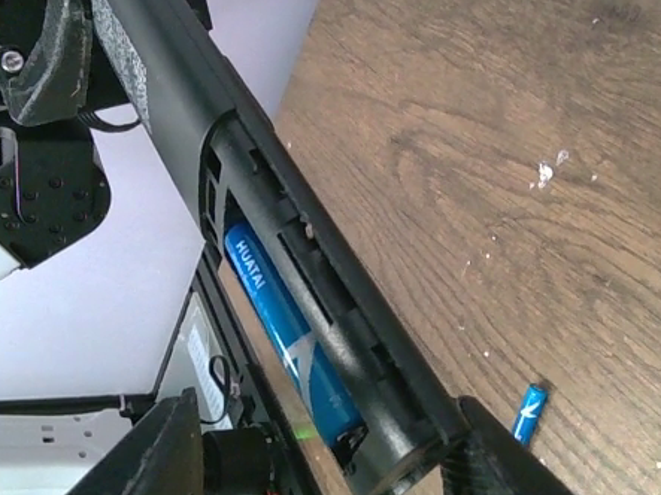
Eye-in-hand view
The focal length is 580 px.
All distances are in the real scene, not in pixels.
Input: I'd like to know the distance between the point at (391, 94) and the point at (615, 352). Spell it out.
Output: Twenty-six centimetres.
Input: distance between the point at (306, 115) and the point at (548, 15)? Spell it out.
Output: Twenty-eight centimetres.
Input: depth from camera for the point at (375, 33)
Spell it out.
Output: Forty-nine centimetres.
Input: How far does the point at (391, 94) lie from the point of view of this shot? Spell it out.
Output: Forty-seven centimetres.
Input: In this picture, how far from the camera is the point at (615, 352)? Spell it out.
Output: Thirty centimetres.
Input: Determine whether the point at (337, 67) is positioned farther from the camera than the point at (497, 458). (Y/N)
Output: Y.
